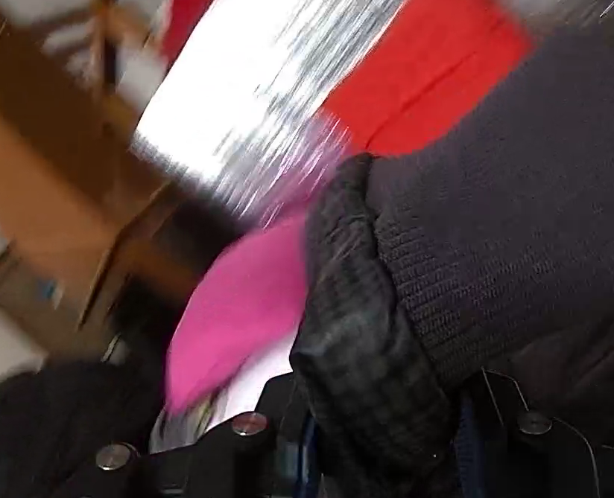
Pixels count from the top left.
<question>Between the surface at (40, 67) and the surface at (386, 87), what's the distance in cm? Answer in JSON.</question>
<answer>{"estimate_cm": 104.3}</answer>
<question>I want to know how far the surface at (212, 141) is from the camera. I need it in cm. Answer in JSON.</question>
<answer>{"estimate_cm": 105.4}</answer>
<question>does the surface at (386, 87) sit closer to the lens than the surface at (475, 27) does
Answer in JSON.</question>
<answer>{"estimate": false}</answer>
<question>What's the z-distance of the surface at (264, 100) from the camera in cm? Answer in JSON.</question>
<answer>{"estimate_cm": 96.6}</answer>
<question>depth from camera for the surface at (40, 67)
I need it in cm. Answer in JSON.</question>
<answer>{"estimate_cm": 113.3}</answer>
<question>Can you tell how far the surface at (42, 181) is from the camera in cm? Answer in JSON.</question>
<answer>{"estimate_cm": 100.3}</answer>
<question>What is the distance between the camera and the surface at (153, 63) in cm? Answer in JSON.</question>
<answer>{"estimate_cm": 108.0}</answer>
